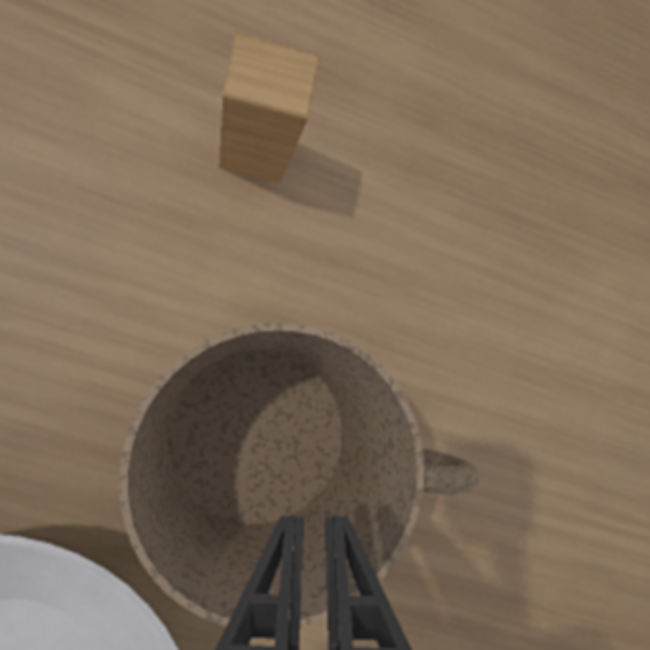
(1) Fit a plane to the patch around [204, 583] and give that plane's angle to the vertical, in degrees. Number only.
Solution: 5
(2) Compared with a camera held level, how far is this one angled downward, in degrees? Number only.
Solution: 77
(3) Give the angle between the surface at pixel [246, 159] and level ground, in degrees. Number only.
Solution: 90
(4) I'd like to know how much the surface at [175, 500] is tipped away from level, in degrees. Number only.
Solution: 85
